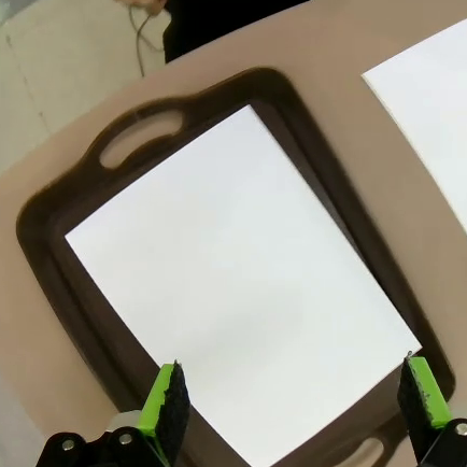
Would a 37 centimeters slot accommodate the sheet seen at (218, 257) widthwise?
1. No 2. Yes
2. Yes

